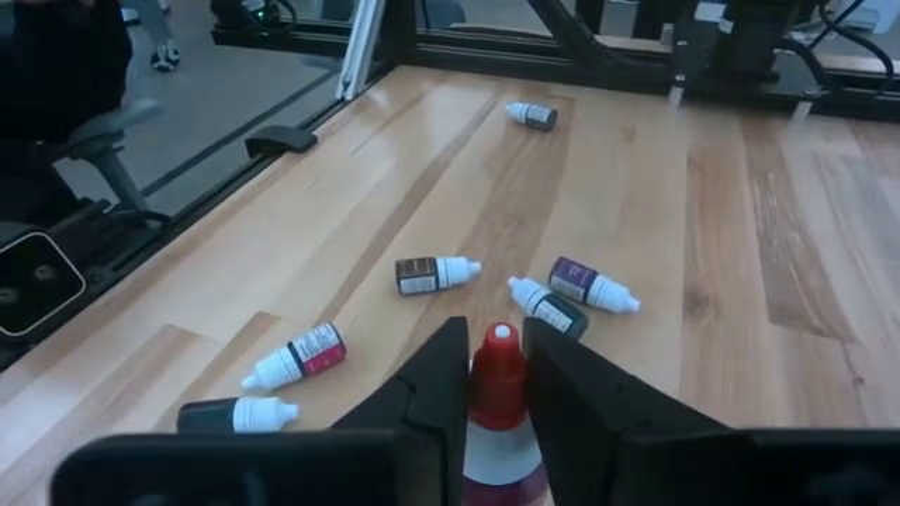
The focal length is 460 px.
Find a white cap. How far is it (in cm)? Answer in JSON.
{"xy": [260, 415], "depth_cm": 19.3}
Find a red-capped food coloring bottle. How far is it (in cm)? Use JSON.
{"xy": [504, 471], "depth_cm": 10.2}
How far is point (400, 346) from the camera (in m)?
0.237
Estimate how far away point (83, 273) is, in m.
0.259
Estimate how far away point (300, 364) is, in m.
0.213
